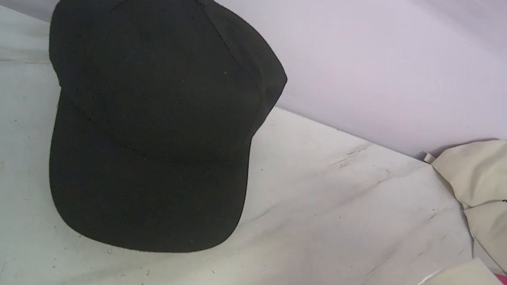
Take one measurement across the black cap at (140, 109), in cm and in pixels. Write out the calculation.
Real size ≈ 17.7 cm
Opposite edges: (60, 96), (255, 130)
Size in pixels = sqrt((255 - 60)^2 + (130 - 96)^2) = 198 px
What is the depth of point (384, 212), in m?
0.467
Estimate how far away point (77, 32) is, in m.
0.239
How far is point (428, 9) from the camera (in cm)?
38.1
